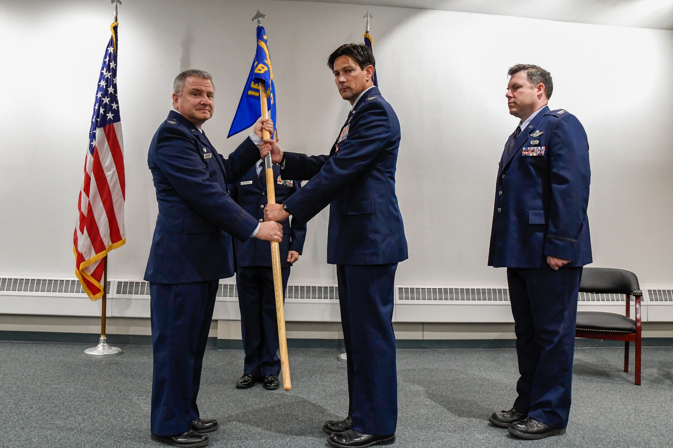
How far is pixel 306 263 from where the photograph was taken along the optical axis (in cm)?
381

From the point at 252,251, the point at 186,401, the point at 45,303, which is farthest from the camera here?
the point at 45,303

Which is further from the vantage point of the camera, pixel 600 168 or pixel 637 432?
pixel 600 168

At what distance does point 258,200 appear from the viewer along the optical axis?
296 centimetres

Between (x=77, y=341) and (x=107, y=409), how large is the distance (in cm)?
175

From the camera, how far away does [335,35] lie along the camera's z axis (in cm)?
390

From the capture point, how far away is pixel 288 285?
12.4 ft

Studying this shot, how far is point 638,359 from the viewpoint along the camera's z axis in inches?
113

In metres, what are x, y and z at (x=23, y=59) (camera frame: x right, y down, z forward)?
(-2.60, -1.37, 3.86)

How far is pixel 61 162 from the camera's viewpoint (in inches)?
151

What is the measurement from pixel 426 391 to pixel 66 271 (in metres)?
3.01

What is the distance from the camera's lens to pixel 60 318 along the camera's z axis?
3760mm

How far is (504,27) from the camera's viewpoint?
4.02m

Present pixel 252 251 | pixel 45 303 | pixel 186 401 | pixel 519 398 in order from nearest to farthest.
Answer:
pixel 186 401, pixel 519 398, pixel 252 251, pixel 45 303

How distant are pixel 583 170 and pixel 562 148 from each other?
14 cm

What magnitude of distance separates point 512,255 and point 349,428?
105cm

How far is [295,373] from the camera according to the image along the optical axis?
306cm

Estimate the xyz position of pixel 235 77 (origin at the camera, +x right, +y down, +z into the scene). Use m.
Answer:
(-0.84, -1.21, 3.85)

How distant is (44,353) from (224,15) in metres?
2.99

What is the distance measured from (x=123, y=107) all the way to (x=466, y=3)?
117 inches

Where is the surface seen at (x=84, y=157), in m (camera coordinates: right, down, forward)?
(-2.05, -0.54, 3.80)

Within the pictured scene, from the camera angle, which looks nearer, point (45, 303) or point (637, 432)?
point (637, 432)
